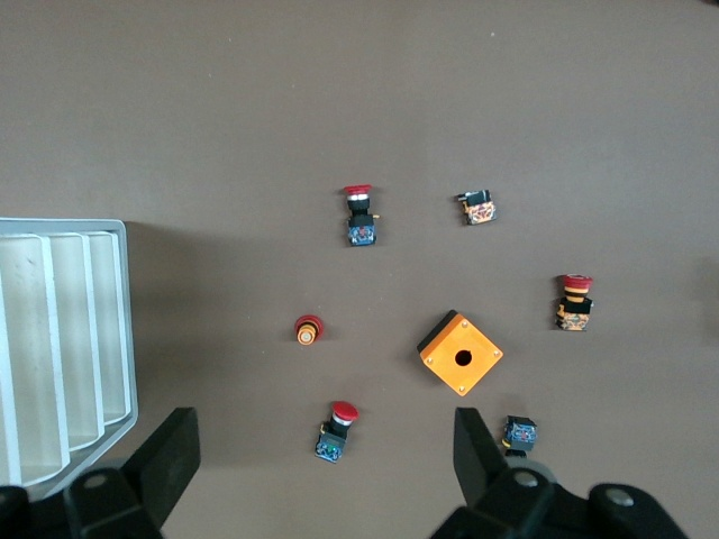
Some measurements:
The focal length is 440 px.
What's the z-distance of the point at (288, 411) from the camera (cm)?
62.2 centimetres
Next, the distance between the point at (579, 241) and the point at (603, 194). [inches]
2.8 inches
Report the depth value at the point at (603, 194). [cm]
59.8 centimetres
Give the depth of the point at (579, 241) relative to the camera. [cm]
60.4 centimetres
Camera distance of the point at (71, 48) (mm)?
556 millimetres
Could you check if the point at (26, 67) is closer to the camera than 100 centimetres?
yes
